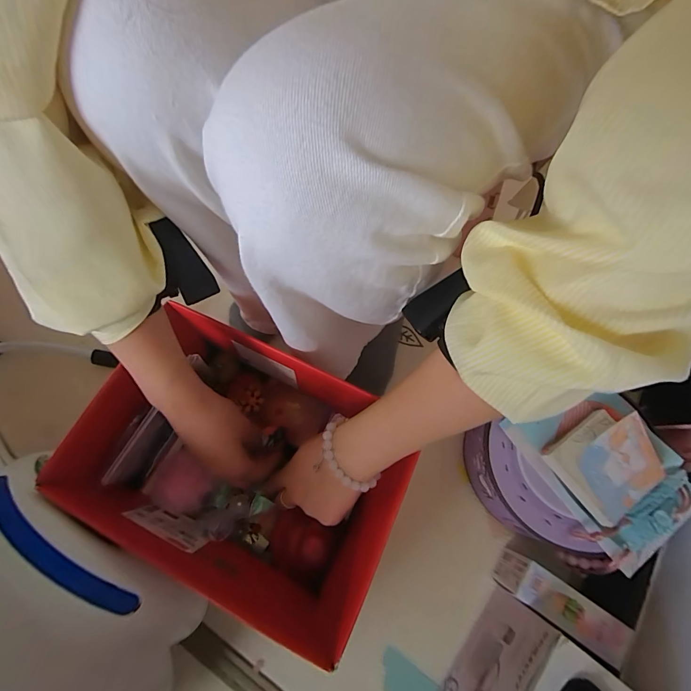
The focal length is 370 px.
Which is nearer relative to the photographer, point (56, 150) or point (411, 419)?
point (56, 150)

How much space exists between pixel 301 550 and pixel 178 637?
5.66 inches

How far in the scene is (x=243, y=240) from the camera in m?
0.184

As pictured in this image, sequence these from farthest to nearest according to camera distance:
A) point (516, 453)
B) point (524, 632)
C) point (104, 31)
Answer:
point (516, 453)
point (524, 632)
point (104, 31)

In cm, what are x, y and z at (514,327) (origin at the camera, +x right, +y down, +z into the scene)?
(8.4, -0.9, 18.1)

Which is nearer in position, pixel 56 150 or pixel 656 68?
pixel 656 68

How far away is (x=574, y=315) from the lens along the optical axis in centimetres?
17.4

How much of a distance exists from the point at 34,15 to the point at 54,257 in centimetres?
11.1

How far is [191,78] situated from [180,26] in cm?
1.8

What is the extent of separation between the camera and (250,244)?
184mm

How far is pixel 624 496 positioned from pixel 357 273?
1.226ft

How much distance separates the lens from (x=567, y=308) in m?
0.176

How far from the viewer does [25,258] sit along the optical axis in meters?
0.211

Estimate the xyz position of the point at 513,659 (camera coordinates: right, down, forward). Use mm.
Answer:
(158, 295, 342)

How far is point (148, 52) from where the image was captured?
15.9 cm

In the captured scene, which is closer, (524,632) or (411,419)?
(411,419)

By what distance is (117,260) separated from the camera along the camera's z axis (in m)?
0.225

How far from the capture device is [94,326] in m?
0.249

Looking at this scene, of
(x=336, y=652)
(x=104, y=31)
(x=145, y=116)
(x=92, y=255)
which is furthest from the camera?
(x=336, y=652)

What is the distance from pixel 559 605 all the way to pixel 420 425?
1.011 feet

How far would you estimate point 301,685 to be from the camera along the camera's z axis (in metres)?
0.417

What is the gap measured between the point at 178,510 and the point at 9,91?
352 millimetres

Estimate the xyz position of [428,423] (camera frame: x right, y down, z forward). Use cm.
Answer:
(5.5, 5.2, 24.3)
